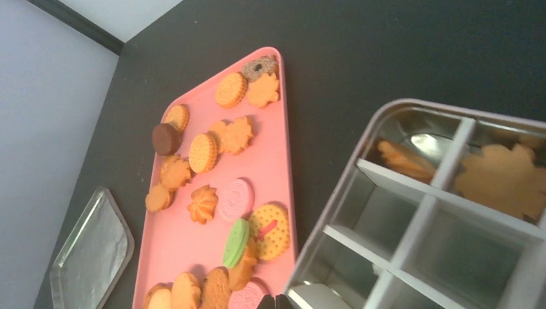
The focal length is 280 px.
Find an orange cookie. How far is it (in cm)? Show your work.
Position in the image: (230, 90)
Endpoints: (218, 103), (243, 77)
Size in pixels = sqrt((243 - 218)^2 + (103 - 77)^2) = 36 px
Physical size: about 4.5 cm
Depth = focal length * physical size / size in pixels = 280 * 4.5 / 36 = 35.0 cm
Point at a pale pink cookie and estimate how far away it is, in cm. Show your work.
Position in the image: (235, 199)
Endpoints: (221, 215), (250, 186)
Size in pixels = sqrt((250 - 221)^2 + (215 - 186)^2) = 41 px
Physical size: about 4.3 cm
Depth = focal length * physical size / size in pixels = 280 * 4.3 / 41 = 29.4 cm
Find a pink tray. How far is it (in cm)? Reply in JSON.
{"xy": [183, 244], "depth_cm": 31.4}
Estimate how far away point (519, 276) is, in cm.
12.1
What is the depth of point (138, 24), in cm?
70.4
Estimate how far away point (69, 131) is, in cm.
65.6
